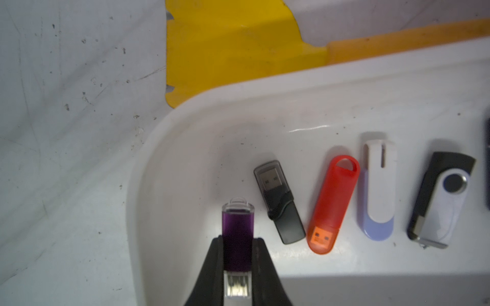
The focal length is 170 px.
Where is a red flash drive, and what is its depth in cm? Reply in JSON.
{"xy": [341, 177], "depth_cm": 11.2}
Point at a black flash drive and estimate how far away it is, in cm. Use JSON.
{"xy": [276, 192], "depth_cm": 11.8}
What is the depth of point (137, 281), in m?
0.073
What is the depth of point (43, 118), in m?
0.152
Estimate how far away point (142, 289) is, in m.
0.073
